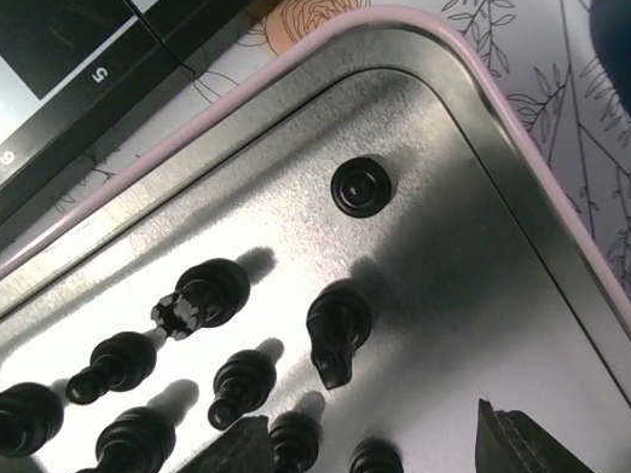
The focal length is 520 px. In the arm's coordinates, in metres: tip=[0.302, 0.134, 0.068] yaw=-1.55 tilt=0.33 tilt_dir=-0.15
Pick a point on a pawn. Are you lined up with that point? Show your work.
Pawn: pixel (243, 381)
Going straight down, the gripper lands at: (378, 355)
Gap right in the image: about -0.036 m
Gap up in the image: about -0.003 m
Image right, in the arm's axes = (cos(yaw), sin(yaw)) = (cos(-1.55), sin(-1.55)) = (0.021, -1.000)
Image up, in the arm's axes = (-sin(yaw), cos(yaw)) = (1.000, 0.021)
Move = gap right * image right + gap up * image up = -0.036 * (0.021, -1.000) + (-0.003) * (1.000, 0.021) = (-0.004, 0.036) m
Target = tip + move = (0.302, 0.134) + (-0.004, 0.036) = (0.298, 0.170) m
Length of the move = sqrt((-0.004)^2 + 0.036^2) = 0.036 m
Lined up (within 0.02 m)? 0.036 >= 0.02, so no
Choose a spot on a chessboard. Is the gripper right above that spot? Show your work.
Chessboard: pixel (16, 52)
Going straight down, the gripper lands at: (378, 355)
Gap right in the image: about -0.086 m
Gap up in the image: about 0.082 m
Image right, in the arm's axes = (cos(yaw), sin(yaw)) = (cos(-1.55), sin(-1.55)) = (0.021, -1.000)
Image up, in the arm's axes = (-sin(yaw), cos(yaw)) = (1.000, 0.021)
Move = gap right * image right + gap up * image up = -0.086 * (0.021, -1.000) + 0.082 * (1.000, 0.021) = (0.080, 0.088) m
Target = tip + move = (0.302, 0.134) + (0.080, 0.088) = (0.382, 0.222) m
Length of the move = sqrt(0.080^2 + 0.088^2) = 0.119 m
Lined up (within 0.02 m)? 0.119 >= 0.02, so no
